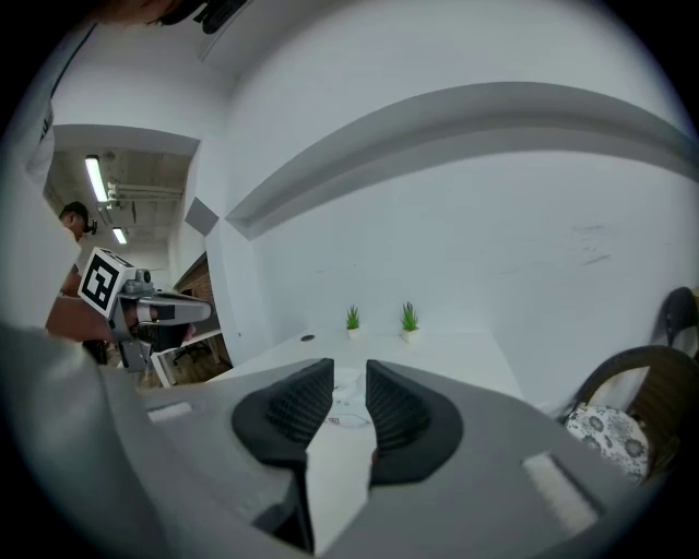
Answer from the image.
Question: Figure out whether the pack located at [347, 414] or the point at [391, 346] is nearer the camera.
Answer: the pack located at [347, 414]

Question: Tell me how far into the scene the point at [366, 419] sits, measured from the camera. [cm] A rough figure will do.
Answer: approx. 24 centimetres

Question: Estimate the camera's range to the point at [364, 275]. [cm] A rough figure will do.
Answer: approx. 64 centimetres

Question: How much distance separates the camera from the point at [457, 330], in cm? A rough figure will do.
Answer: approx. 49 centimetres

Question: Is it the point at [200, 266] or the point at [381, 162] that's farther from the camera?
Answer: the point at [200, 266]

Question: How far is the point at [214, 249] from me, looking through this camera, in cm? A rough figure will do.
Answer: approx. 95 centimetres

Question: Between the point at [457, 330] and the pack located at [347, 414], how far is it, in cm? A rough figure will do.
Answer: approx. 45 centimetres

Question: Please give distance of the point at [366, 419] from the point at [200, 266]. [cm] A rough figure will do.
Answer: approx. 274 centimetres

